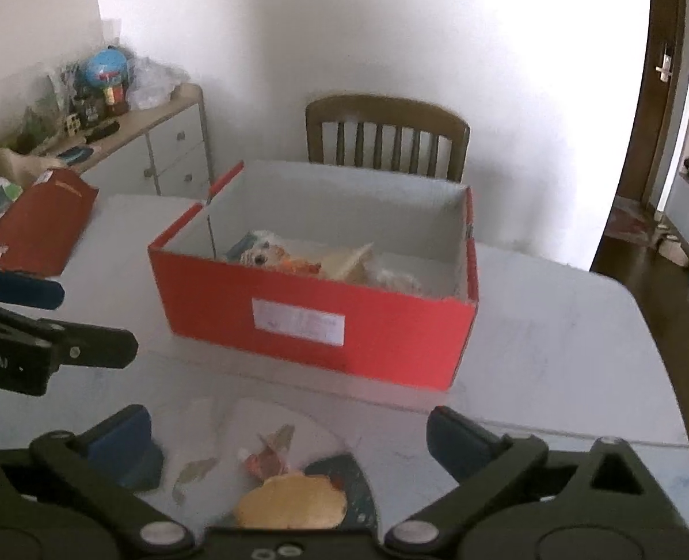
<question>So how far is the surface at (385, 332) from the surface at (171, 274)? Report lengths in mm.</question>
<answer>192 millimeters</answer>
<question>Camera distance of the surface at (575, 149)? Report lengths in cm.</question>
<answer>108.4 centimeters</answer>
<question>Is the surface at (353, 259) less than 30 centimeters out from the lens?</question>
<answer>no</answer>
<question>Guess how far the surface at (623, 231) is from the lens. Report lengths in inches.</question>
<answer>88.0 inches</answer>
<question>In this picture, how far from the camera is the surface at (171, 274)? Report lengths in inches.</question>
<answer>14.1 inches</answer>
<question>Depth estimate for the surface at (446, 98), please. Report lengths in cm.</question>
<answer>109.2 centimeters</answer>
